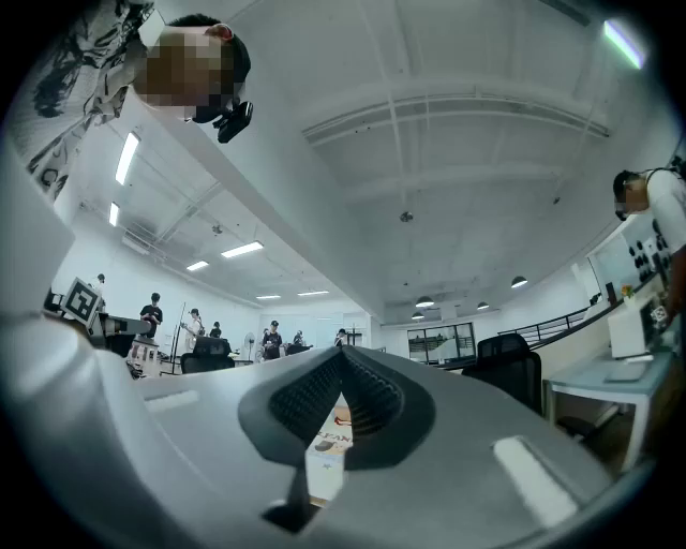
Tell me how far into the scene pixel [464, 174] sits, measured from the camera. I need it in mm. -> 2171 mm or so.
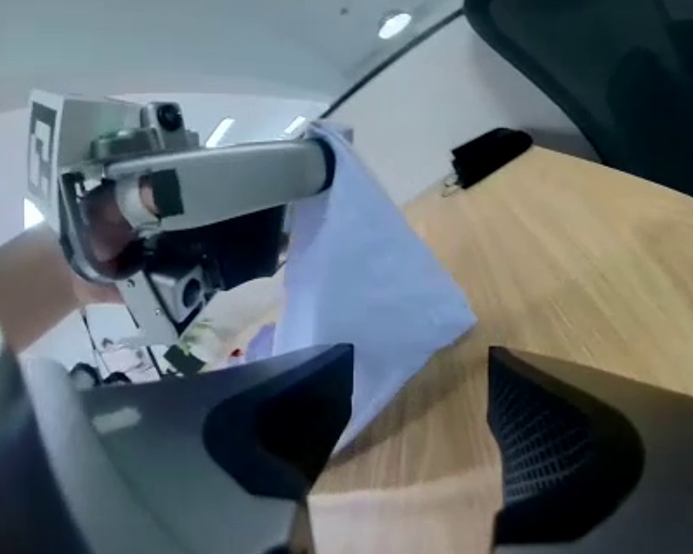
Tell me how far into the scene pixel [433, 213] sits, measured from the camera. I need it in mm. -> 362 mm or so.
